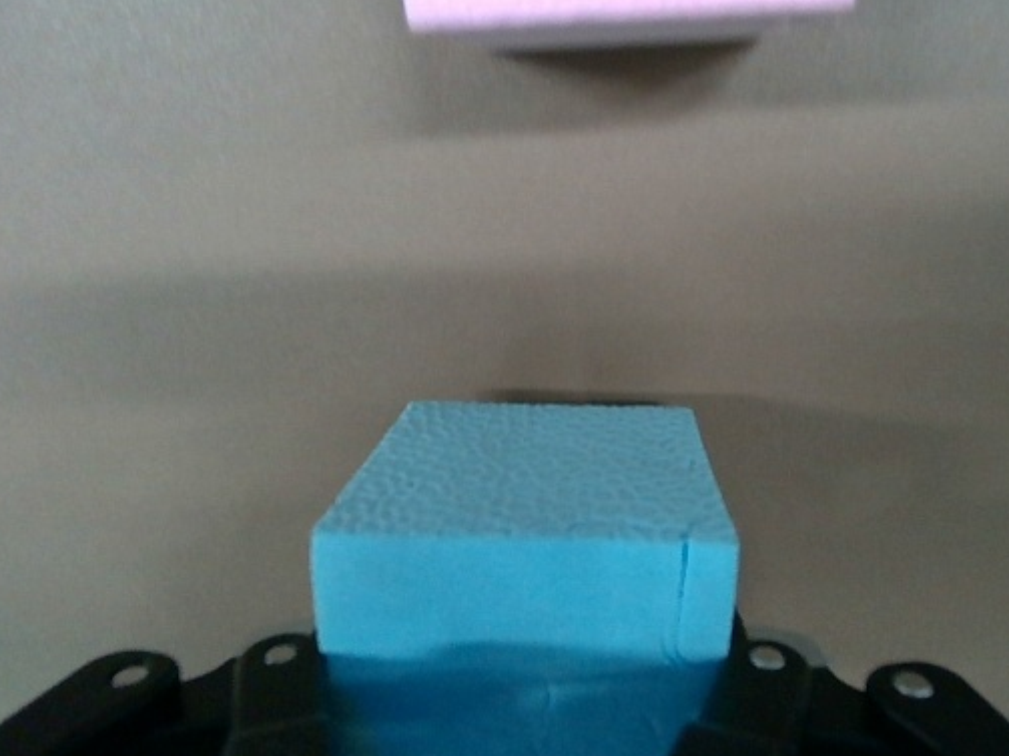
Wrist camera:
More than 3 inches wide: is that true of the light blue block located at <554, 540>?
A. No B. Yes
A.
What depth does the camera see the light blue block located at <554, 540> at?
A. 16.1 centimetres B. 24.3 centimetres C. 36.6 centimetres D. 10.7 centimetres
D.
